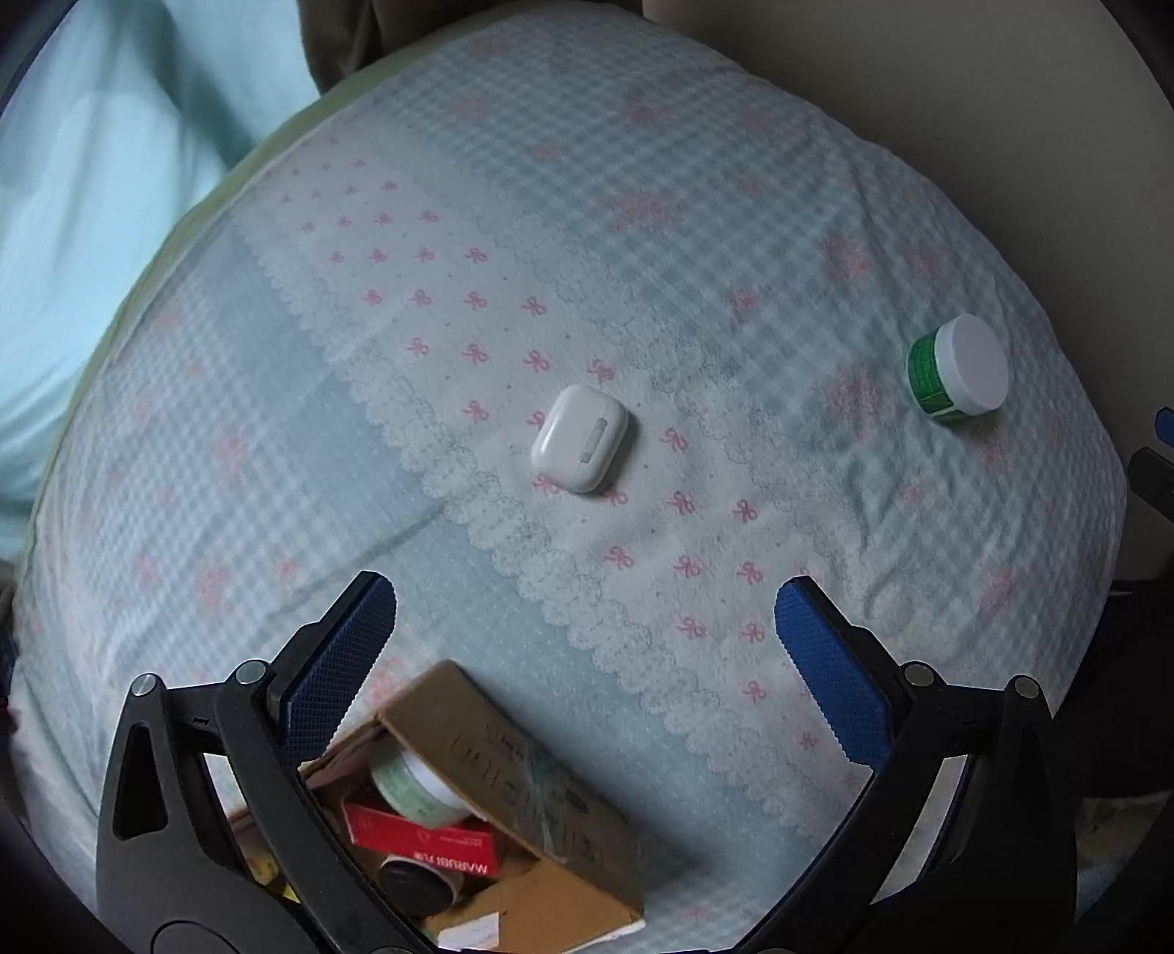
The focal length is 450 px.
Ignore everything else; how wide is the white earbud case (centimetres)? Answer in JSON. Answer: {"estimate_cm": 4.6}
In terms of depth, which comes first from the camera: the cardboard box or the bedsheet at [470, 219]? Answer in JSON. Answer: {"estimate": "cardboard box"}
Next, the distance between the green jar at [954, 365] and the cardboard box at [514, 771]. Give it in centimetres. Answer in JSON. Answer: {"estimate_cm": 35.7}
